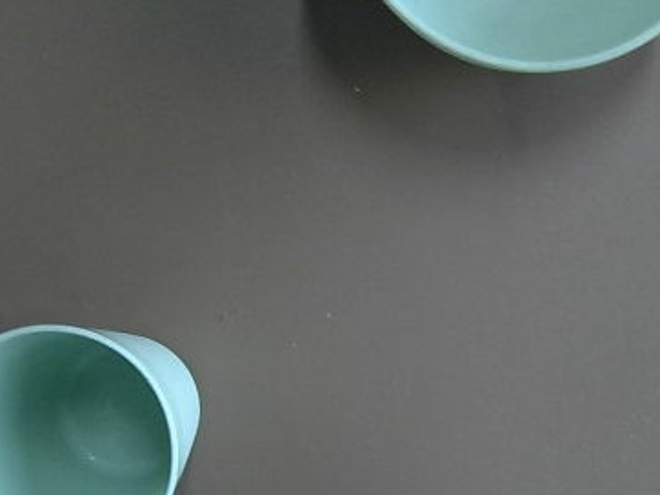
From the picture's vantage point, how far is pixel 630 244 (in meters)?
0.328

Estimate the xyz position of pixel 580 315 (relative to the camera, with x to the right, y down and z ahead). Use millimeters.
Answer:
(100, 27, 329)

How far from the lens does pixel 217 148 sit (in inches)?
13.22

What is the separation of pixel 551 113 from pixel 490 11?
0.046m

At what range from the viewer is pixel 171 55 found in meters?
0.337

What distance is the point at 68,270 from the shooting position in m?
0.338

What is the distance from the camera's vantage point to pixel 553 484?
1.076 feet

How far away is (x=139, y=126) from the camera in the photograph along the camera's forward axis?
13.28 inches

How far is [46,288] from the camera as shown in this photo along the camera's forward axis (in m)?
0.338

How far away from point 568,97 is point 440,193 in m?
0.062

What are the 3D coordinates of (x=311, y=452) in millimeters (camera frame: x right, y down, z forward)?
(-7, 82, 332)

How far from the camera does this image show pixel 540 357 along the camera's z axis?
0.329m

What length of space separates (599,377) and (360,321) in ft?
0.323

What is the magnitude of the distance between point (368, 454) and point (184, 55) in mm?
172

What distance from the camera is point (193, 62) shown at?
33.7 centimetres

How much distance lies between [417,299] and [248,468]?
96 millimetres

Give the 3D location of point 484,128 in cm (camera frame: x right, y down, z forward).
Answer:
(6.1, -4.7, 33.1)

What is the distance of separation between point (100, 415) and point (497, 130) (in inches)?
7.59
